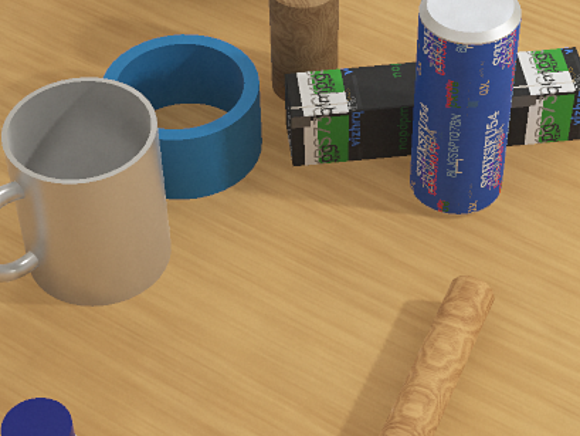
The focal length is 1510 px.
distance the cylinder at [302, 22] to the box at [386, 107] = 0.072 m
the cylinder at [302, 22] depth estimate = 0.894 m
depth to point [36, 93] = 0.813 m
